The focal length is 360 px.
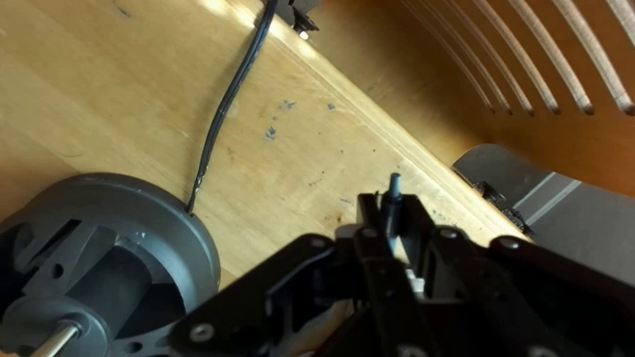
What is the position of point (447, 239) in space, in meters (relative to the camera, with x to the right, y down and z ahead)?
(0.043, 0.020, 0.123)

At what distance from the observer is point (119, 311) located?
256 millimetres

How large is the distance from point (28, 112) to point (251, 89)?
169mm

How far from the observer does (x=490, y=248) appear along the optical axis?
0.395 feet

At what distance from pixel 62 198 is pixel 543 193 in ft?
3.874

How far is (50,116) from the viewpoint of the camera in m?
0.273

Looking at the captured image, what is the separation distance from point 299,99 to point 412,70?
1.246 ft

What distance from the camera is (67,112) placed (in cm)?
27.2

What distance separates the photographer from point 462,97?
0.555 m

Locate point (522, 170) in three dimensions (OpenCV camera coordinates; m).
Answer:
(0.608, -0.028, 1.095)

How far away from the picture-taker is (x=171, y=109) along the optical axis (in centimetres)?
27.1

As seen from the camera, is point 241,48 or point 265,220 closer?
point 241,48

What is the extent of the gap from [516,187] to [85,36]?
1157 mm

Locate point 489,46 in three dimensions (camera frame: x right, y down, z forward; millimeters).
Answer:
(185, -146, 398)

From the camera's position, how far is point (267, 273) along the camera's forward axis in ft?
0.341

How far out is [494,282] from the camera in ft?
0.308

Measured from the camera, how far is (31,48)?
25.5 centimetres

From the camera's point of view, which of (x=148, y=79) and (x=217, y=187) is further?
(x=217, y=187)

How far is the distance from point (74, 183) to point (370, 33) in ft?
1.518

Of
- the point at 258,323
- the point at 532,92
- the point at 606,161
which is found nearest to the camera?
the point at 258,323

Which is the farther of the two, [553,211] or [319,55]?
[553,211]

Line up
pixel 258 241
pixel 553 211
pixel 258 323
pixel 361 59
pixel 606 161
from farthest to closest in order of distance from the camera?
1. pixel 553 211
2. pixel 361 59
3. pixel 606 161
4. pixel 258 241
5. pixel 258 323

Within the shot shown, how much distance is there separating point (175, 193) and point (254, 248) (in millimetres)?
80
